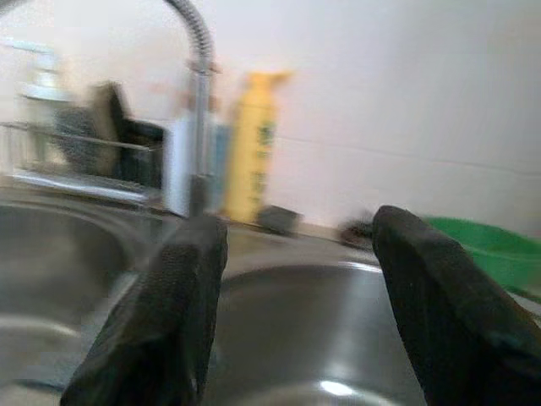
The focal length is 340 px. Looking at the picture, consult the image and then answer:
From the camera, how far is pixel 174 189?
0.440m

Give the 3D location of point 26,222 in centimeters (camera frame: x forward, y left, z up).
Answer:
(42.9, 30.7, -3.0)

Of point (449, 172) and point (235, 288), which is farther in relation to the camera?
point (449, 172)

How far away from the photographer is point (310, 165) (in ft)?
1.530

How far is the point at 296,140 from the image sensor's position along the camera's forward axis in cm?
46.1

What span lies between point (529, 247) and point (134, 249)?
1.481ft

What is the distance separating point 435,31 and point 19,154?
61.2 centimetres

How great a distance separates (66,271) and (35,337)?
0.092m

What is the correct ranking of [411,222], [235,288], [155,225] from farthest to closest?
[155,225] > [235,288] > [411,222]

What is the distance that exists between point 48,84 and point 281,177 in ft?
1.081

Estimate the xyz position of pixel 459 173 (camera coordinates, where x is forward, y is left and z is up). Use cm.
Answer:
(44.5, -24.7, 3.2)

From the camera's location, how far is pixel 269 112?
418 mm

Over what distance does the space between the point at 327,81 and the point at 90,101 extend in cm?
29.2

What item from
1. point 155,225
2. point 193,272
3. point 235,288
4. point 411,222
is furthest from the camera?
point 155,225

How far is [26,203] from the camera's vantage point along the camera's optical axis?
435mm

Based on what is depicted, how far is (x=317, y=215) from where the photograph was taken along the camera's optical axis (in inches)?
18.86

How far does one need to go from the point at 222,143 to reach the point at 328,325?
0.246m

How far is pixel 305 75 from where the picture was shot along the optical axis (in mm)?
442

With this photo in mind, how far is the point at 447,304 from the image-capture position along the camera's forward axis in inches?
2.40

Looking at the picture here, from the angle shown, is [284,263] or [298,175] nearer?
[284,263]

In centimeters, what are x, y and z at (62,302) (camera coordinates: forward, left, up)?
(43.2, 26.5, -13.3)

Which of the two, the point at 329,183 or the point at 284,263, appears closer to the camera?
the point at 284,263

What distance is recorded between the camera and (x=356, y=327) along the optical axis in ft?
1.243
